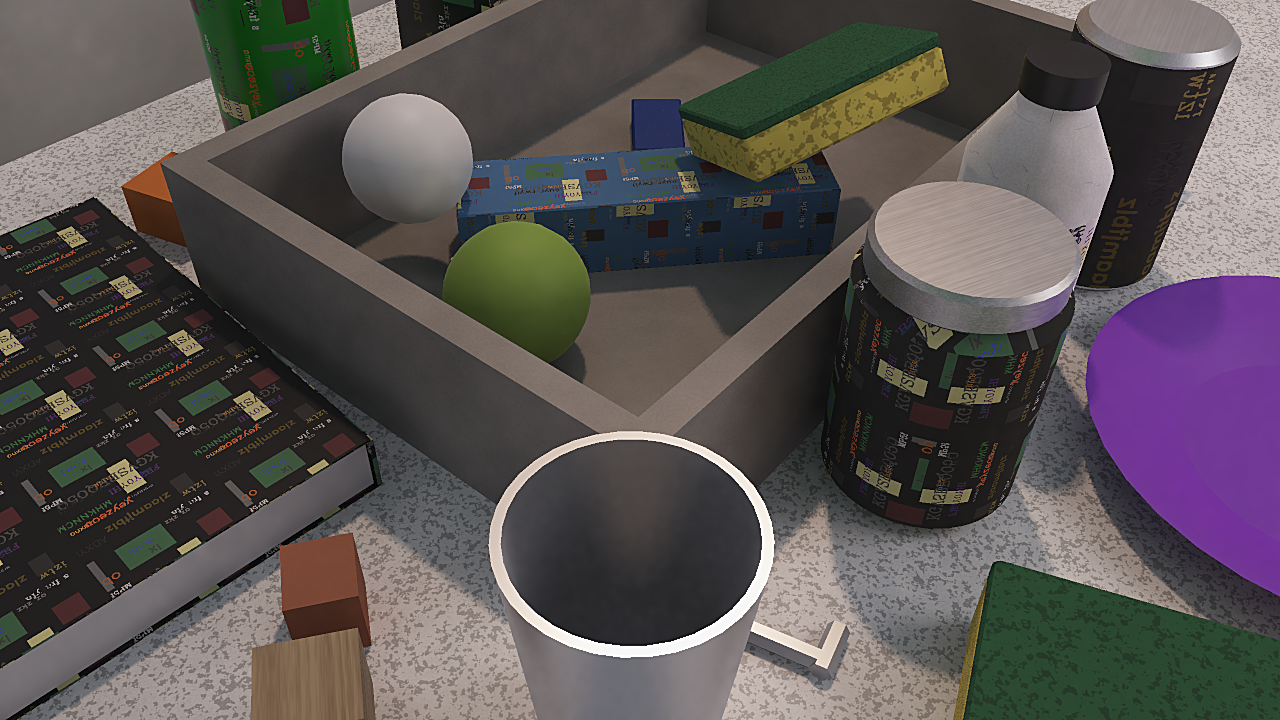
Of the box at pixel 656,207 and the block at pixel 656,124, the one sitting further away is the block.
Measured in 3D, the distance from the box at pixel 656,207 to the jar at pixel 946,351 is 0.19 m.
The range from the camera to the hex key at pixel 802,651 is 0.37 m.
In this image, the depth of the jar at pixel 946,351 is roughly 0.36 m.
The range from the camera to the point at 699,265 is 0.53 m.
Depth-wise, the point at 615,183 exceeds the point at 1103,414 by 0.08 m.
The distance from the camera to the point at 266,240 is 0.44 m.
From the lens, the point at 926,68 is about 0.49 m away.
